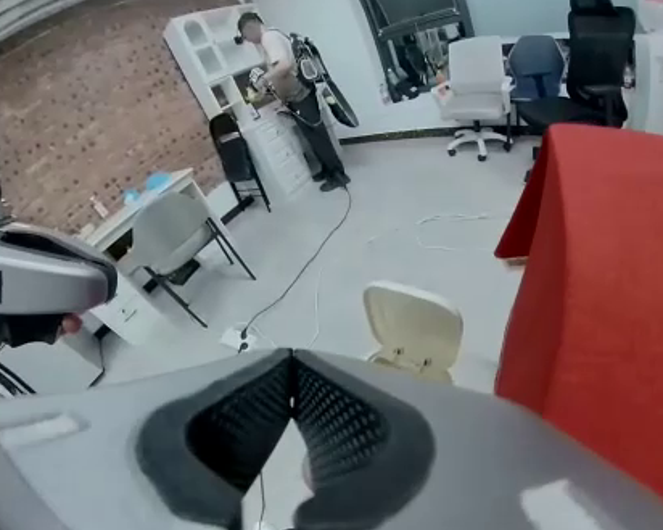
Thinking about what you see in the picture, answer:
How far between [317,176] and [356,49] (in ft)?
4.353

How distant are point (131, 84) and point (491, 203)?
9.151 ft

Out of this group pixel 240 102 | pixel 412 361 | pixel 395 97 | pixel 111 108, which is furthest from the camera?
pixel 395 97

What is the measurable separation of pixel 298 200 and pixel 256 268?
815 millimetres

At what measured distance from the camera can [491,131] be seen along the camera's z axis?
67.85 inches

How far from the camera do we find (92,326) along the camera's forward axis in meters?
1.501

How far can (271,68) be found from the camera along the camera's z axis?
1.314m

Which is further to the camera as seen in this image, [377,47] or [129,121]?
[377,47]

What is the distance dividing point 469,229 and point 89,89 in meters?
2.816

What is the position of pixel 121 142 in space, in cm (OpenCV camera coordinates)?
(-166.6, -95.5, 135.2)

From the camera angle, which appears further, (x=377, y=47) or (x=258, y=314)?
(x=377, y=47)

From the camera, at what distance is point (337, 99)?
5.194 ft

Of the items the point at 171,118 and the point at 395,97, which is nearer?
the point at 171,118

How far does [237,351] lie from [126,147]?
1.831 meters

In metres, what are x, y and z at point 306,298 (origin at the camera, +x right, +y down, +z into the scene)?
(-0.130, 0.181, 1.293)

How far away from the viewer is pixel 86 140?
3.712 feet

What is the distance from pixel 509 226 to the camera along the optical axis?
0.497m

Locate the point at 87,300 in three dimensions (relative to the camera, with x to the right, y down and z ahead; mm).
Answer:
(-132, 24, 95)

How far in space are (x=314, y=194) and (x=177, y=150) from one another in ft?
4.343

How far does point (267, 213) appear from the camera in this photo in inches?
84.55

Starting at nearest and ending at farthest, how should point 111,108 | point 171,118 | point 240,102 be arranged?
point 111,108 < point 171,118 < point 240,102

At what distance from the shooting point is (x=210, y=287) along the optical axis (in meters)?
1.627

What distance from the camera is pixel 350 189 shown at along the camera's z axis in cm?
196.1
